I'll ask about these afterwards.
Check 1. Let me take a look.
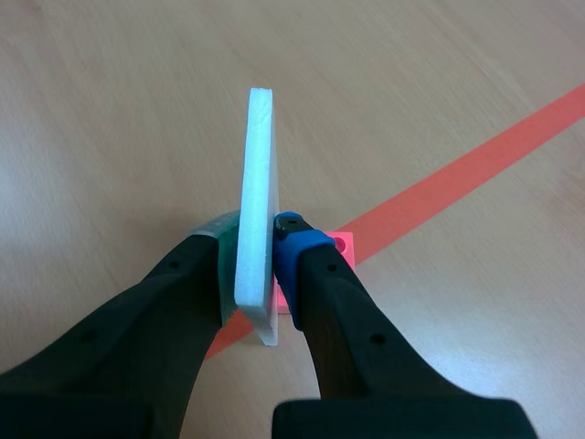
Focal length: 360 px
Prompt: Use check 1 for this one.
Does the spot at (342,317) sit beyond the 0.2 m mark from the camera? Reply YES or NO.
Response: NO.

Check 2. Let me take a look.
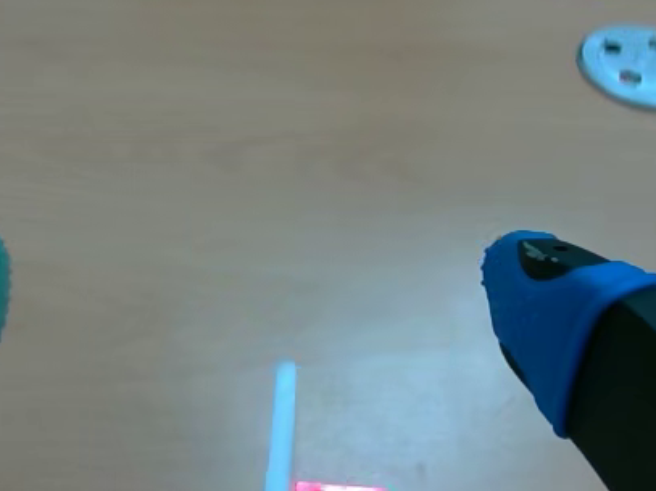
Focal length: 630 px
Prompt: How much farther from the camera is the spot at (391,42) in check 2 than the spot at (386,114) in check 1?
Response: 0.188 m.

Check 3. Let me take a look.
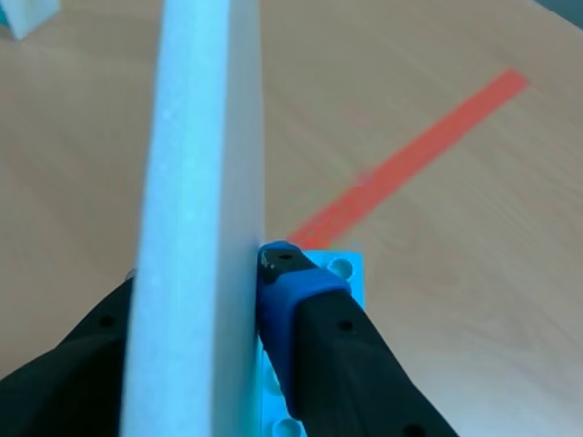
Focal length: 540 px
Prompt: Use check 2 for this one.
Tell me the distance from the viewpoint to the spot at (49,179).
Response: 0.326 m.

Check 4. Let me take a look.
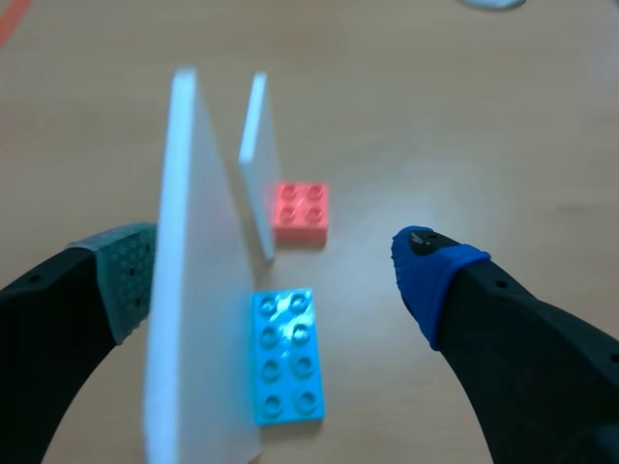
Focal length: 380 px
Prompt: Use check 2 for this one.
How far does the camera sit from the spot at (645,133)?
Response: 0.372 m.

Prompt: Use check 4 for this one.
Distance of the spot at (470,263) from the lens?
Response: 0.094 m.

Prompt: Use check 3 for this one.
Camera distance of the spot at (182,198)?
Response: 0.069 m.

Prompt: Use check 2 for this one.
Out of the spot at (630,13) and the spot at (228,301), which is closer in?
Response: The spot at (228,301).

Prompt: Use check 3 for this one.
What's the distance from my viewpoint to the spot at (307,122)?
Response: 0.382 m.

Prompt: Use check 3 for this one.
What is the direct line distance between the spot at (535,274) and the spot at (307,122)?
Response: 0.181 m.

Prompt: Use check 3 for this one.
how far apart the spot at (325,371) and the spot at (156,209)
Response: 0.039 m.

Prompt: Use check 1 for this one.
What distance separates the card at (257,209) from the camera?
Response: 0.091 m.

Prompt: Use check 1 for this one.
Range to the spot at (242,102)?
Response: 0.208 m.

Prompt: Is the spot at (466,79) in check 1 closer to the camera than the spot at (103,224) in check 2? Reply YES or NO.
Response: YES.

